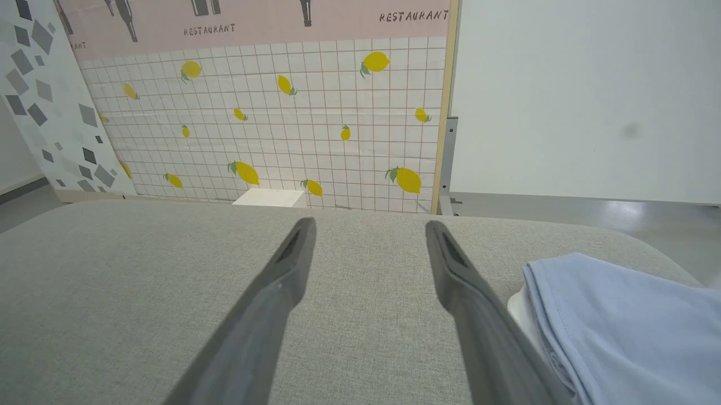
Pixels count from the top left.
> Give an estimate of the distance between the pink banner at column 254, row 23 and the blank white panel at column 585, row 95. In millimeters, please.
The distance is about 1033 millimeters.
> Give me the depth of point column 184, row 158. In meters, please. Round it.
It's about 1.07 meters away.
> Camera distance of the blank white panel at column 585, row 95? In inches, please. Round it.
About 34 inches from the camera.
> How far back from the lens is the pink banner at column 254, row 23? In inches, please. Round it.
31 inches.
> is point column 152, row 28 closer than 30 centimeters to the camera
nope
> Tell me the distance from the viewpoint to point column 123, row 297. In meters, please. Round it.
It's 0.29 meters away.
